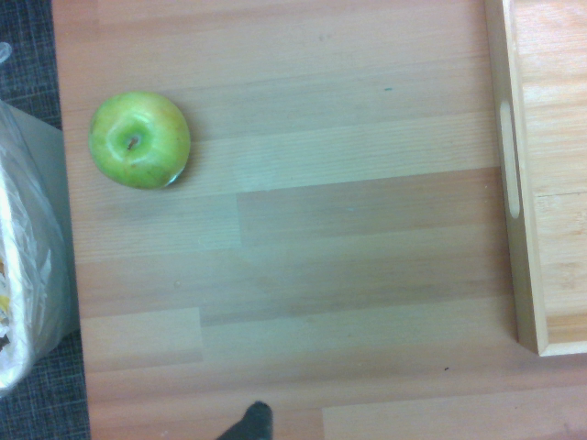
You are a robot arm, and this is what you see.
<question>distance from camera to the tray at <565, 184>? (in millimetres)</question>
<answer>~417 mm</answer>
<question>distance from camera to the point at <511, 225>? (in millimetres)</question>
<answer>~420 mm</answer>
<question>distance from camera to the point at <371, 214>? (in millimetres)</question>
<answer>~433 mm</answer>
